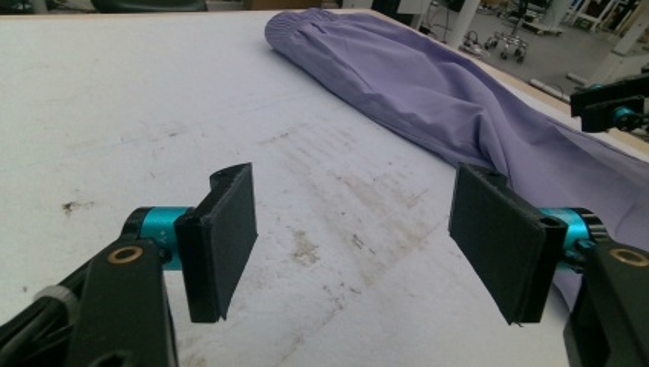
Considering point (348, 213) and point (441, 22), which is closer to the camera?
point (348, 213)

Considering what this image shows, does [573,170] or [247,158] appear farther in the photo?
[573,170]

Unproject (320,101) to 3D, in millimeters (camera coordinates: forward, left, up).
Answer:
(294, 3, 72)

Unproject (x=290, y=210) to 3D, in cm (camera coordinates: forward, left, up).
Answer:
(18.9, 2.0, -1.5)

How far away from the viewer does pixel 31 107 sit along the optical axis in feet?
0.681

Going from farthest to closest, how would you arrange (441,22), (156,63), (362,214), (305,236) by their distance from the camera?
1. (441,22)
2. (156,63)
3. (362,214)
4. (305,236)

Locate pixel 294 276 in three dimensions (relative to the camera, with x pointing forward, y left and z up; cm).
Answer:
(15.9, 1.4, -4.4)

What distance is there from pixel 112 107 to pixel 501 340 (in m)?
0.270

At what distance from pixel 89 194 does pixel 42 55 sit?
0.167 metres

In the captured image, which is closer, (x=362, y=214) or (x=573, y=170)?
(x=362, y=214)

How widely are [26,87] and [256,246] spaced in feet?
0.653

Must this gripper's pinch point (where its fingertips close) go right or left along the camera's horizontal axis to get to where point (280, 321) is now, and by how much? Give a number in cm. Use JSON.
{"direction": "left", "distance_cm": 2.8}

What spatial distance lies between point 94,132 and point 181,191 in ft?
0.248

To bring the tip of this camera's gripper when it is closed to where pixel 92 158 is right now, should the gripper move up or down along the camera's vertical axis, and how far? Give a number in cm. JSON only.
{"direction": "up", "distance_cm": 2.2}

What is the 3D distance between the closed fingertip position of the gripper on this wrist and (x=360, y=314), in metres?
0.065

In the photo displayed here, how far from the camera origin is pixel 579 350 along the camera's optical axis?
0.222 ft

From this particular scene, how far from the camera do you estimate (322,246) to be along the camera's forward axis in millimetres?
175

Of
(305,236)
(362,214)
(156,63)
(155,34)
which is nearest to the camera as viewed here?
(305,236)

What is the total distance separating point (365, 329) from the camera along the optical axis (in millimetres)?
146

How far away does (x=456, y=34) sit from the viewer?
85.26 inches

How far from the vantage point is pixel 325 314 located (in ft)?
0.486

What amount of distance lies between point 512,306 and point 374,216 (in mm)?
124

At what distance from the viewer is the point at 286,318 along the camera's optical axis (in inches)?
5.62

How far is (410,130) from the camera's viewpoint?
271mm

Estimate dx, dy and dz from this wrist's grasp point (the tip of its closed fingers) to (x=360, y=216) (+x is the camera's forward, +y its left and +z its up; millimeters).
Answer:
(84, -12, -12)

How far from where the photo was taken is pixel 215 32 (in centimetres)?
35.7

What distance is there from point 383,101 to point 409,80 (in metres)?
0.076
